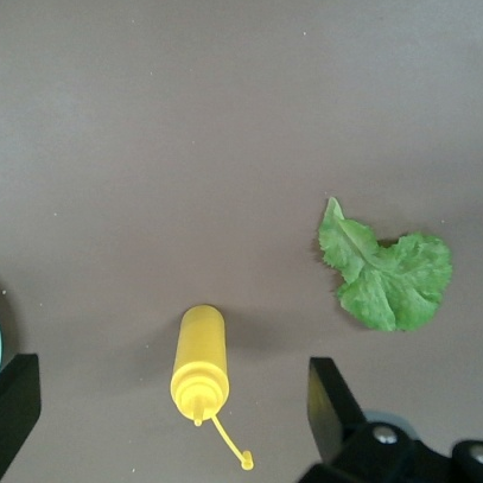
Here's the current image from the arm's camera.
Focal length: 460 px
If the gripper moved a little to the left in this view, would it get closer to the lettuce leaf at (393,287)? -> no
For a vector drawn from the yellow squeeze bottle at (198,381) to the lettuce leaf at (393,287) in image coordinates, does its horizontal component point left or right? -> right
